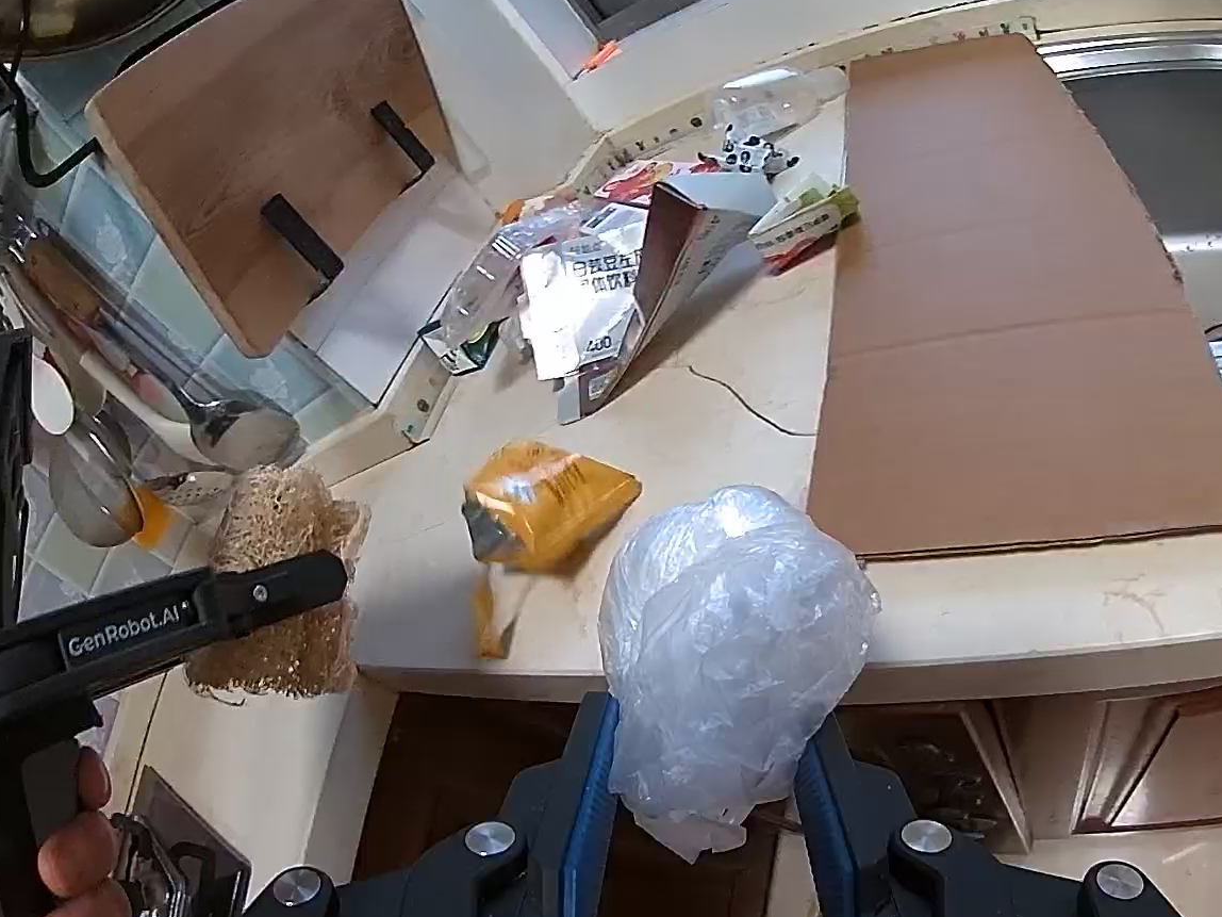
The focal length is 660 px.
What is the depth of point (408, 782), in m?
0.41
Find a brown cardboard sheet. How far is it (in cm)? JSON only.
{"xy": [1025, 383], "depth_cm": 22.7}
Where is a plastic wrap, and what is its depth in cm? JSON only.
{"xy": [736, 615], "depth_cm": 11.0}
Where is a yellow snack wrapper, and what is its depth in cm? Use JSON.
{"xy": [534, 504], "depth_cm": 28.1}
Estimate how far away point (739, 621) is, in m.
0.11
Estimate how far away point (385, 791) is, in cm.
38.7
